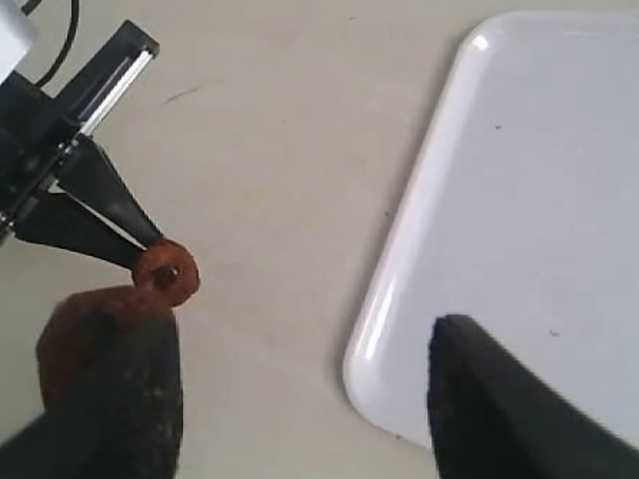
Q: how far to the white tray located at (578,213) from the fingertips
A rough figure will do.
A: 0.30m
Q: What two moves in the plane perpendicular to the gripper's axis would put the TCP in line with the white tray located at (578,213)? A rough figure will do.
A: 0.15m right, 0.08m down
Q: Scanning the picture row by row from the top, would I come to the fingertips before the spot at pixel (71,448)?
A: yes
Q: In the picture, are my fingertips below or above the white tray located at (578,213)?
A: below
